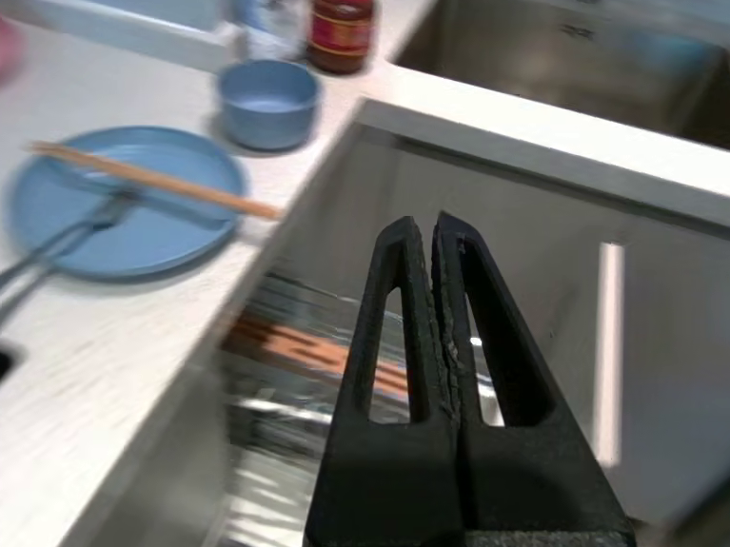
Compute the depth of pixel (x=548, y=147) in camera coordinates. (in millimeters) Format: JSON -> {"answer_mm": 708}
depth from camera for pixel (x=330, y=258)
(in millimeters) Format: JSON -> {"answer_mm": 956}
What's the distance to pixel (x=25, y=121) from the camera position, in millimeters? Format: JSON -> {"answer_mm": 637}
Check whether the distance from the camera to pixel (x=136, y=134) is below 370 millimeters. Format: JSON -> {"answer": false}
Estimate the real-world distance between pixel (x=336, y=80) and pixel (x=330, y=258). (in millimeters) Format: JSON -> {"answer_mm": 287}
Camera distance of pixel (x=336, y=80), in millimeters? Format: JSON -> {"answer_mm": 767}
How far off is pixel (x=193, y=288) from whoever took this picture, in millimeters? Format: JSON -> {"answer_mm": 508}
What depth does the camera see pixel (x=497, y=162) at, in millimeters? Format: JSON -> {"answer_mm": 737}
